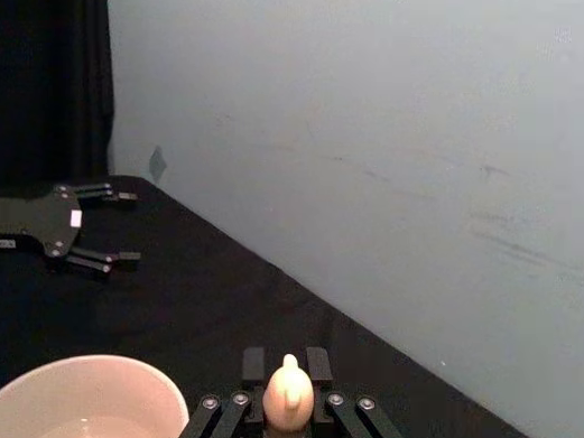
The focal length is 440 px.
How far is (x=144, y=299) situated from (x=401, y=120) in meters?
0.350

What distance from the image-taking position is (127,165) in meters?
0.954

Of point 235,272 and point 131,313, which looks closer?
point 131,313

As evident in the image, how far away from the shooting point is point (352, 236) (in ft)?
1.730

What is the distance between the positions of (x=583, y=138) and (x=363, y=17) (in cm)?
23.8

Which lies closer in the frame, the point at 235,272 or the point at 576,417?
the point at 576,417

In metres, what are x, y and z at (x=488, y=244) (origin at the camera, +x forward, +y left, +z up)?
(0.412, -0.178, -0.024)

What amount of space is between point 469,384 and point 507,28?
33.2 centimetres

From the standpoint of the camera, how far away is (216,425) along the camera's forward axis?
122mm

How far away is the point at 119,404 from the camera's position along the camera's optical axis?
31.8 centimetres

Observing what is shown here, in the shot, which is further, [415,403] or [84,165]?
[84,165]

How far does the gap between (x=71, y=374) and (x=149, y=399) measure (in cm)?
6.0

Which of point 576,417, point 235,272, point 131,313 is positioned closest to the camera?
point 576,417

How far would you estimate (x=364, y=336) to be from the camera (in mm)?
503

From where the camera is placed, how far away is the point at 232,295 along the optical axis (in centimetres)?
54.3

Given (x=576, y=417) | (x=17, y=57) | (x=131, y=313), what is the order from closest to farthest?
(x=576, y=417) < (x=131, y=313) < (x=17, y=57)

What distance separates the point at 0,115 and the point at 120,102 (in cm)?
23.6

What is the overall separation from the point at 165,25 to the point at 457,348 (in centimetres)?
66.4

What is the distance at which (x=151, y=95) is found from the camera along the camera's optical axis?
2.677 feet

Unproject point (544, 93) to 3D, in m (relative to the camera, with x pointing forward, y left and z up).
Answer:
(0.357, -0.198, 0.099)

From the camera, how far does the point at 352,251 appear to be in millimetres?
531

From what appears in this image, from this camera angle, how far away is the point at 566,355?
1.249 ft

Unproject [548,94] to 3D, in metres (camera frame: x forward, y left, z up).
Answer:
(0.356, -0.200, 0.097)
